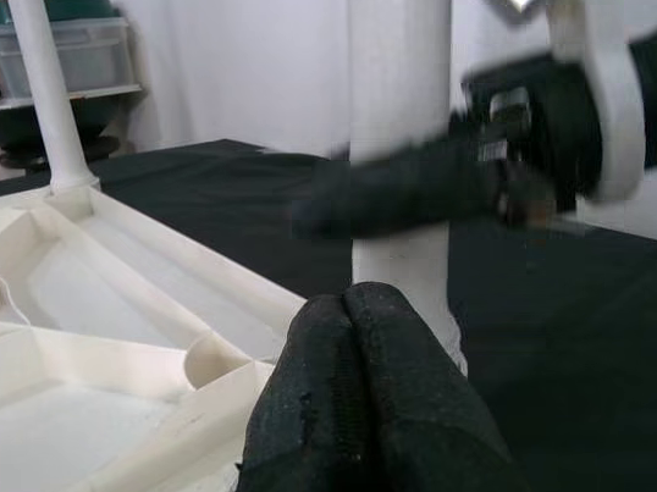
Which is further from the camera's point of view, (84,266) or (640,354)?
(84,266)

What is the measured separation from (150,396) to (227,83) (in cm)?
70.6

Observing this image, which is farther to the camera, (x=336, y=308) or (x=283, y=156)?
(x=283, y=156)

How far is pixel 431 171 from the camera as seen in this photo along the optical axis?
14.5cm

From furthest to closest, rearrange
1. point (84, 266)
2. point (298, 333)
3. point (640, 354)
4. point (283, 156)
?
point (283, 156)
point (84, 266)
point (640, 354)
point (298, 333)

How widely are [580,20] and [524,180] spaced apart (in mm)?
48

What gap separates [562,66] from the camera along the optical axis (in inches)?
5.88

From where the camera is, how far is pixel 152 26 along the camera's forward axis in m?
0.930

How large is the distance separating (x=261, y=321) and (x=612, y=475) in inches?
6.61

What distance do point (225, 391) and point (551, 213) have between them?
13.2 cm

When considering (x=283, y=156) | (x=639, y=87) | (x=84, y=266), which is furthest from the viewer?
(x=283, y=156)

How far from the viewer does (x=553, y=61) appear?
6.01 inches

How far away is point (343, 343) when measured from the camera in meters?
0.072

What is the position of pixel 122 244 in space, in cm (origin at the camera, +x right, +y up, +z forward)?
(-16.0, 0.1, 38.1)

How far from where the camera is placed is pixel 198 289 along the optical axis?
0.977 ft

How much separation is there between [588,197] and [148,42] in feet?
3.221

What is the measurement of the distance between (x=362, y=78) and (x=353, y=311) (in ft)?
0.314

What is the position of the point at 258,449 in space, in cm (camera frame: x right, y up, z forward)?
(-0.9, -2.6, 6.1)

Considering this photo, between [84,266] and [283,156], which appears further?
[283,156]

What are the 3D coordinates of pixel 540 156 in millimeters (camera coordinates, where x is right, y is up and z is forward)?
(64, 27, 151)

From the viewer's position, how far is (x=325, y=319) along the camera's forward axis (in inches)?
3.05

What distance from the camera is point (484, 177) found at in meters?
0.145

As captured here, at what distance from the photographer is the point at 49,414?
21.9cm
